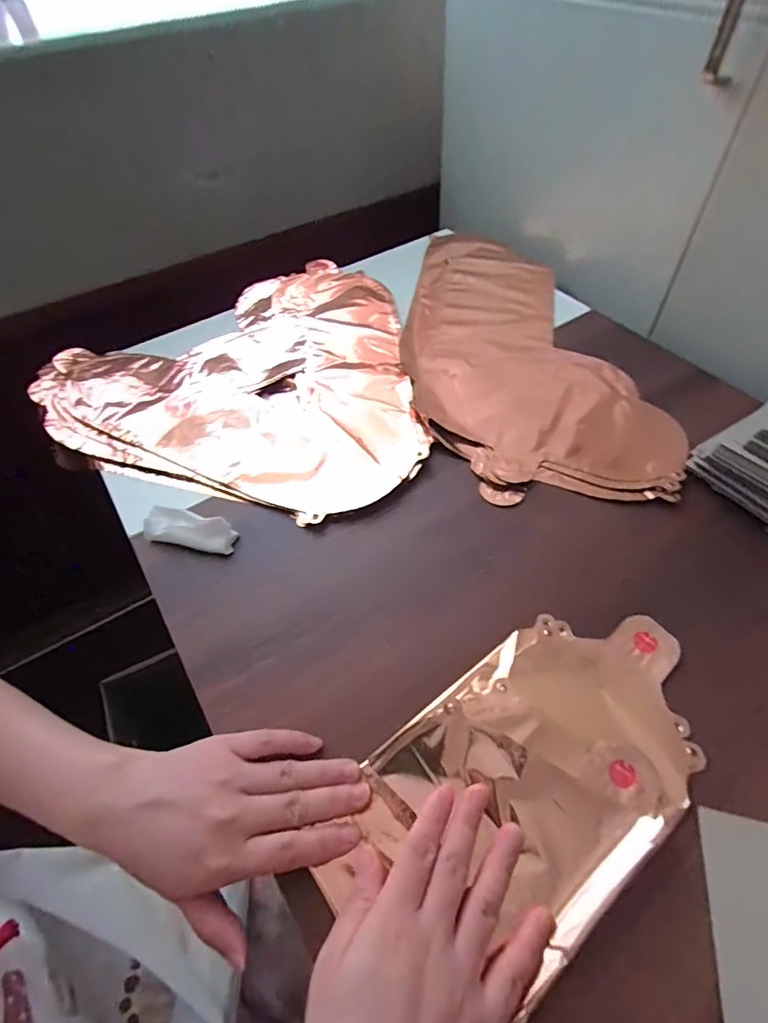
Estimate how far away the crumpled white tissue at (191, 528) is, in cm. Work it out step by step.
Endpoints: (144, 520), (238, 540)
Real size ≈ 8.1 cm
Size in the image = √((238 − 144)² + (540 − 520)²) = 96 px
Focal length ≈ 490 px
Depth = focal length × real size / size in the image = 490 × 8.1 / 96 = 41.3 cm
